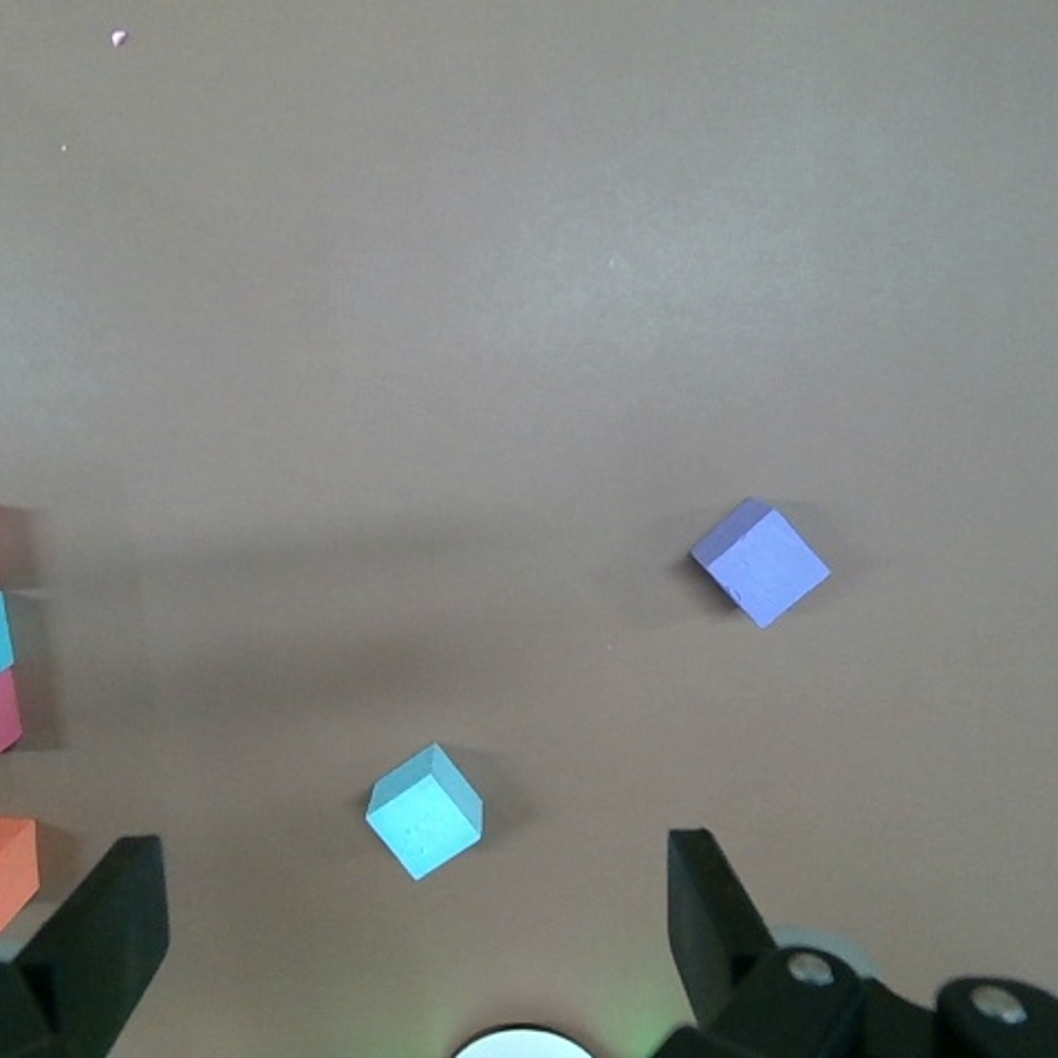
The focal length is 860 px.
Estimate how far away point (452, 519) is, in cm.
62.6
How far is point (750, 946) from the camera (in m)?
0.11
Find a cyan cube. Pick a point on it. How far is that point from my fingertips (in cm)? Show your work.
Where the fingertips would meet: pixel (418, 843), depth ~ 16.4 cm
Cyan cube: pixel (428, 810), depth ~ 61.3 cm
Forward = object depth - fingertip depth = 61.3 - 16.4 = 44.9 cm
Right of the fingertips ~ -2.2 cm
Down from the fingertips ~ 14.0 cm
Straight-line distance = sqrt(forward**2 + right**2 + down**2) = sqrt(44.9**2 + (-2.2)**2 + 14.0**2) = 47.1 cm
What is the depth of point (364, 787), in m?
0.67
